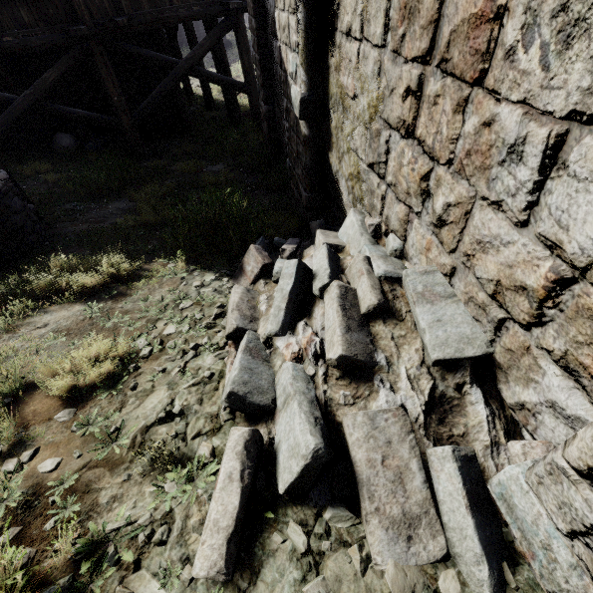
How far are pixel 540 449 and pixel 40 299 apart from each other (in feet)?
15.7

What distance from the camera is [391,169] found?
2.72 m

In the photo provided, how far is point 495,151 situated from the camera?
1625 millimetres

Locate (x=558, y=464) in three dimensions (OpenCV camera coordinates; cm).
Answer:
(100, 64, 126)

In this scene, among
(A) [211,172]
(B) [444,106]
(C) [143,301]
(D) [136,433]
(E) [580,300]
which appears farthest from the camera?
(A) [211,172]

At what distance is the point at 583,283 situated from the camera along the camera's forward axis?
1344 mm

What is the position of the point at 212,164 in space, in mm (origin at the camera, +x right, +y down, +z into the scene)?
(-2617, -4089, 9788)

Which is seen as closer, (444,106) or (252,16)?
(444,106)

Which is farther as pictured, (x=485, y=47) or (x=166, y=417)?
(x=166, y=417)

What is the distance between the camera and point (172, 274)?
4156 millimetres

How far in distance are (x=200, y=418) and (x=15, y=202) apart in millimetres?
4715

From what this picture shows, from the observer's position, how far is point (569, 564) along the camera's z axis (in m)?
1.28

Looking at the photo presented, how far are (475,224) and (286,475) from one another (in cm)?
179

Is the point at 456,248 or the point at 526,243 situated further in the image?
the point at 456,248

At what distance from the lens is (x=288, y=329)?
2.60 metres

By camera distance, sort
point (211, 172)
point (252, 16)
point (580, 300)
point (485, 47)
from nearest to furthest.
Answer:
point (580, 300)
point (485, 47)
point (252, 16)
point (211, 172)

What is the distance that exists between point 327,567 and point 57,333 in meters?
3.15

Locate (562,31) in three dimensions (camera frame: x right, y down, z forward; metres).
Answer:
(0.99, -0.99, 1.21)

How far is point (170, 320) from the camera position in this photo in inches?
130

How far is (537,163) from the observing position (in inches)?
55.9

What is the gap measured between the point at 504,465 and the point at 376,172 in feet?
8.08

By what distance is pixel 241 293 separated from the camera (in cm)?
325

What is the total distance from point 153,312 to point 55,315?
44.0 inches
